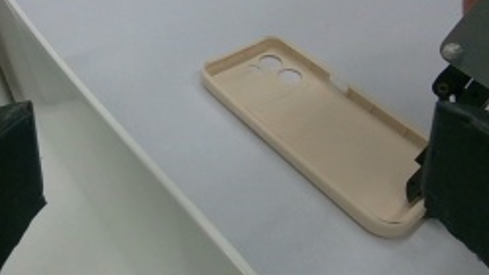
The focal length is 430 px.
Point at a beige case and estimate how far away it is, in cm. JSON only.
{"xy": [340, 140], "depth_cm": 28.2}
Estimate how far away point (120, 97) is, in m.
0.307
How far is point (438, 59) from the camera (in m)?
0.357
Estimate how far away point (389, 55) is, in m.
0.360
